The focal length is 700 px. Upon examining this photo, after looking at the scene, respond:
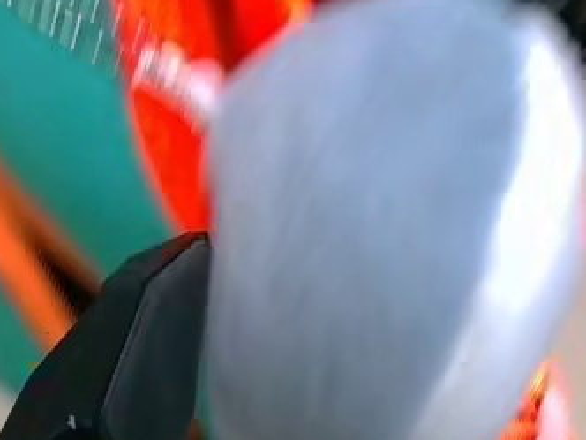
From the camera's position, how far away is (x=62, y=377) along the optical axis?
86mm

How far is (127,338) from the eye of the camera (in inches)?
3.59

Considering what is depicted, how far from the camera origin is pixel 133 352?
9.1 centimetres

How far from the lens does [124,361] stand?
3.47 inches
